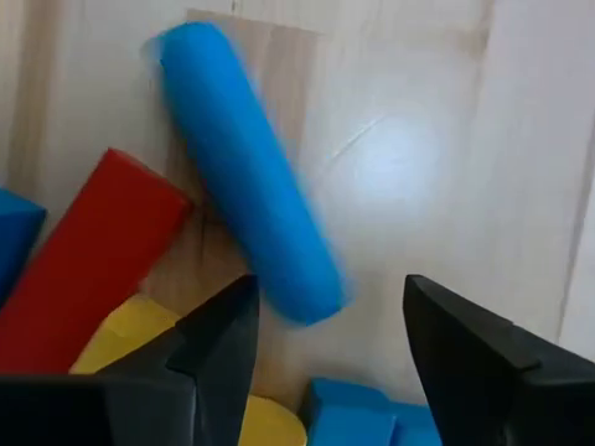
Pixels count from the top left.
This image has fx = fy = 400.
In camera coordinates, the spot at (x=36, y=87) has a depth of eleven centimetres.
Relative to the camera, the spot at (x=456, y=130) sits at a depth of twelve centimetres.
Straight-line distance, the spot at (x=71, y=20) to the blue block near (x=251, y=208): seven centimetres.
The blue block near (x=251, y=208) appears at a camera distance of ten centimetres.
